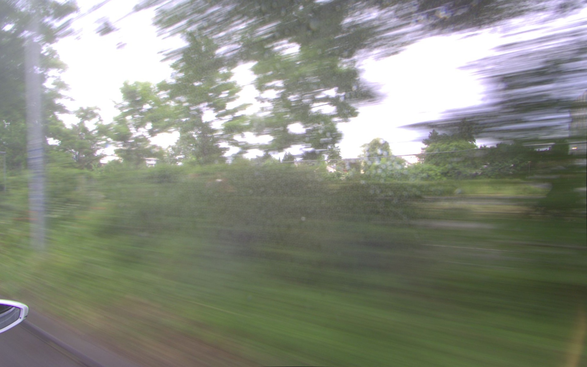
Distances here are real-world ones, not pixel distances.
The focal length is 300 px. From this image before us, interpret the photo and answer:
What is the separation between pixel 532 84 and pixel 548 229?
117 cm

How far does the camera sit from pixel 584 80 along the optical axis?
2.21 m

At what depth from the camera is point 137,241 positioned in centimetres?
427

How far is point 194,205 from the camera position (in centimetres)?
445

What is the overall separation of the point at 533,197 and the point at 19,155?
47.4 meters

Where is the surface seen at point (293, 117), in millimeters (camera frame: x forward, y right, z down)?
(2797, 0, -645)

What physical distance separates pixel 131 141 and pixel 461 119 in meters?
22.6

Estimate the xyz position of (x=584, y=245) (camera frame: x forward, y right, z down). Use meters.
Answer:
(2.39, 2.32, 0.43)

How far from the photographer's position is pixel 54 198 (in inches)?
266

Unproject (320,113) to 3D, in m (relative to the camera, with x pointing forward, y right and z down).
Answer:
(2.83, 0.25, -0.69)

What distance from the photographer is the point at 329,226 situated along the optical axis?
113 inches

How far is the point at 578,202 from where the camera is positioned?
2129mm

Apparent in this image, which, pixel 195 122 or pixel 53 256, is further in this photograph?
pixel 195 122

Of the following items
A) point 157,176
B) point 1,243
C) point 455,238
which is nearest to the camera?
point 455,238

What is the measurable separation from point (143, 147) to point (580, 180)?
2345 centimetres

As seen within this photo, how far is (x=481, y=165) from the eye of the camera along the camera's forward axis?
2.54m

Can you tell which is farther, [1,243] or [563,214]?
[1,243]

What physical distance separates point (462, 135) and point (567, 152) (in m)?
0.89

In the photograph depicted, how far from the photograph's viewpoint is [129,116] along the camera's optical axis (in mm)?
20363

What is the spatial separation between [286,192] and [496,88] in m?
2.61

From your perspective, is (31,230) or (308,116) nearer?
(308,116)

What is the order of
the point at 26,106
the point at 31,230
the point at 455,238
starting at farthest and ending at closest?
1. the point at 26,106
2. the point at 31,230
3. the point at 455,238

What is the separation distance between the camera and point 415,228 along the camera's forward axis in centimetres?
336
